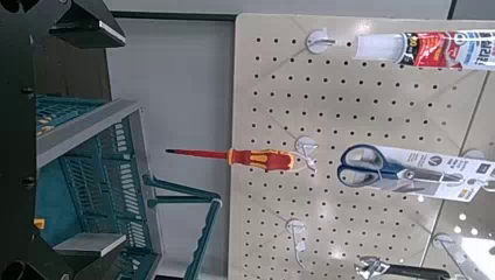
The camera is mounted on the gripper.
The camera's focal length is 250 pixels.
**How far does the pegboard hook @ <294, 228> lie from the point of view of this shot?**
51.1 centimetres

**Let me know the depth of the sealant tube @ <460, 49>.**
30.0 centimetres

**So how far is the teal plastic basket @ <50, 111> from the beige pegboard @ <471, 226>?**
71.0 centimetres

